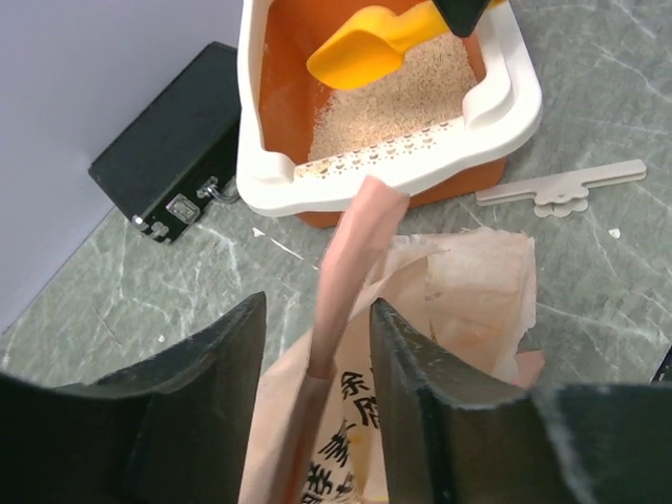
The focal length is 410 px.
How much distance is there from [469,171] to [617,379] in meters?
0.211

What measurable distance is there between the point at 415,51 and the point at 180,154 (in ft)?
1.146

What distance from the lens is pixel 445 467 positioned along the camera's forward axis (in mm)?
60

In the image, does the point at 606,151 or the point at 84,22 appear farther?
the point at 84,22

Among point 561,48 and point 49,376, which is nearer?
point 561,48

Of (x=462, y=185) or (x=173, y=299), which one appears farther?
(x=173, y=299)

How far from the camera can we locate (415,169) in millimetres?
340

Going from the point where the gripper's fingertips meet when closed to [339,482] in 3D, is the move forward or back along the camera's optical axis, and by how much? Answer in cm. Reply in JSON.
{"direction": "forward", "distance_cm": 5.5}

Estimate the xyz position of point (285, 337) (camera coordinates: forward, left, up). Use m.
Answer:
(0.444, 0.054, -0.090)

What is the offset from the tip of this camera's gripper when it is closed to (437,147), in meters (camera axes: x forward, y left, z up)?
(0.192, -0.091, 0.107)

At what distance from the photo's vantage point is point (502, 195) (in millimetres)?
414

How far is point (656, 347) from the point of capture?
31.5 cm

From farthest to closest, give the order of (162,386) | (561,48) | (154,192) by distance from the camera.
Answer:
(154,192)
(561,48)
(162,386)

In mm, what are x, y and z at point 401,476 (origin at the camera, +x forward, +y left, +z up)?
(85, -14, -46)

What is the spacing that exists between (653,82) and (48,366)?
0.810m

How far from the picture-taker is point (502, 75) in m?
0.327

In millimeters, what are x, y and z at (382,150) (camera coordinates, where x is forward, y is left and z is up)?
(366, -43, 93)

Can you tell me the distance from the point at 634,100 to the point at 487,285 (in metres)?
0.337

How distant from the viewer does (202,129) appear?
0.571 metres

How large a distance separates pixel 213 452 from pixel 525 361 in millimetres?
318

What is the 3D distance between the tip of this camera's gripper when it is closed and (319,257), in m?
0.326

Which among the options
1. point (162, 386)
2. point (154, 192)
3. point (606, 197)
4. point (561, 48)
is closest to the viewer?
point (162, 386)

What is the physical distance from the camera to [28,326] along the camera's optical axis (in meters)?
0.624

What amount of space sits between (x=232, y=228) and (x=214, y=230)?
3.0cm

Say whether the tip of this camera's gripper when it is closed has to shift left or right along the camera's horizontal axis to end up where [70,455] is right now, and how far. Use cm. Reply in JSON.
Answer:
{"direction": "left", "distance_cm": 2.4}

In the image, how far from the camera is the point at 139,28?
0.606 meters

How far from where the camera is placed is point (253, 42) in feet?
1.501
